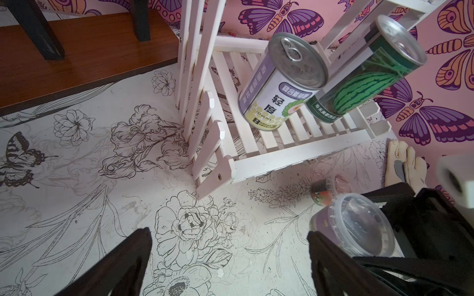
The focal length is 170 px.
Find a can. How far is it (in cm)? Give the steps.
Position in the image: (290, 73)
Opposite edges: (259, 61), (300, 106)
Apparent span = √((300 - 259)² + (106 - 61)²) = 61 px
Physical span ≈ 6.4 cm
Distance from the camera = focal length · physical span / apparent span = 170 · 6.4 / 61 = 17.8 cm
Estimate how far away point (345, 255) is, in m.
0.072
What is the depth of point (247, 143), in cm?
21.4
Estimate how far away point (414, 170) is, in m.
0.513
